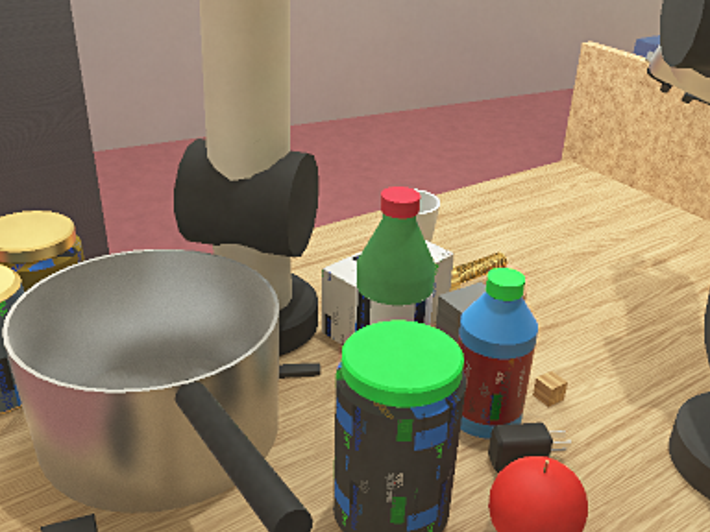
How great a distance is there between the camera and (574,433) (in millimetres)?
668

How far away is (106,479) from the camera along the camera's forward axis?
56.3cm

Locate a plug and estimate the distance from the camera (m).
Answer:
[524,442], 0.608 m

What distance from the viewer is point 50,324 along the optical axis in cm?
65.7

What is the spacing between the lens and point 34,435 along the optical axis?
0.587 m

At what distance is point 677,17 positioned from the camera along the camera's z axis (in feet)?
2.054

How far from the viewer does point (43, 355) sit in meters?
0.653

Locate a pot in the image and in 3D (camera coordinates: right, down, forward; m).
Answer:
(150, 344), at (-0.187, 0.073, 0.733)

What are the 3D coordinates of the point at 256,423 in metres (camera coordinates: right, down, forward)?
(-0.075, 0.121, 0.600)

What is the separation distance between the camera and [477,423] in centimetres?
65.4

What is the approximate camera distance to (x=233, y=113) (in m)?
0.662
